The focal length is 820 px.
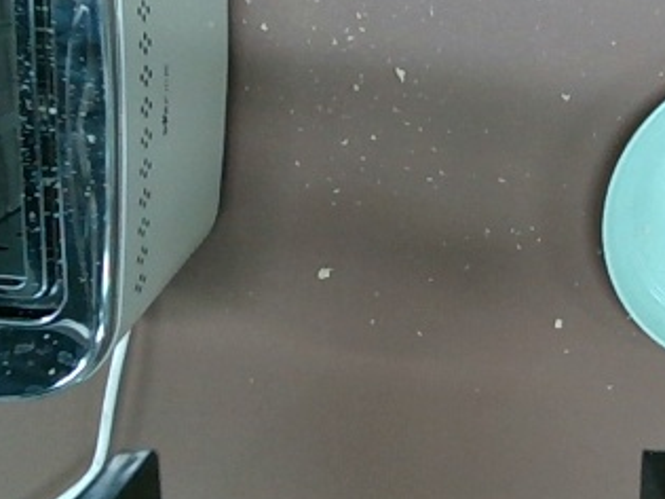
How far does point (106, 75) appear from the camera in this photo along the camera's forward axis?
1.024 feet

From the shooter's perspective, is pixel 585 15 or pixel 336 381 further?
pixel 336 381

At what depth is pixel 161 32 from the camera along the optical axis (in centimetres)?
35.5

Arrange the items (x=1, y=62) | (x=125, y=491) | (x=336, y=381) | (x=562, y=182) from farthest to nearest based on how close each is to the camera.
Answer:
(x=336, y=381) > (x=562, y=182) > (x=1, y=62) > (x=125, y=491)

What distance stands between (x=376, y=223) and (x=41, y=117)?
0.24 metres

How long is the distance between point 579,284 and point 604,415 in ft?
0.32

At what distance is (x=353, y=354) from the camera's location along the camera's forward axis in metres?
0.55

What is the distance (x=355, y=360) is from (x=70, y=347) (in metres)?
0.23

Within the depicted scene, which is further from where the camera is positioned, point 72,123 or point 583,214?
point 583,214

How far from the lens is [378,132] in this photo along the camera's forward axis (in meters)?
0.49

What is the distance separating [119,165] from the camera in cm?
33.2

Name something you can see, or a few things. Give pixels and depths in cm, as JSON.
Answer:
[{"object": "toaster", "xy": [169, 45], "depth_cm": 36.6}]

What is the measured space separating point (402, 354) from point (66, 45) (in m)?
0.31

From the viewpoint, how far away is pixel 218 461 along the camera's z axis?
58.8 centimetres

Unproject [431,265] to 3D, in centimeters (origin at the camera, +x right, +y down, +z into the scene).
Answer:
(6.3, 0.9, 51.5)

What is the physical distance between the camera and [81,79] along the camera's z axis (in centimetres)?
31.0

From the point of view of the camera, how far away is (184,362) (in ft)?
1.84

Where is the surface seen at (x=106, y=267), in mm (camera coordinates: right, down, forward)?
(-88, 6, 343)
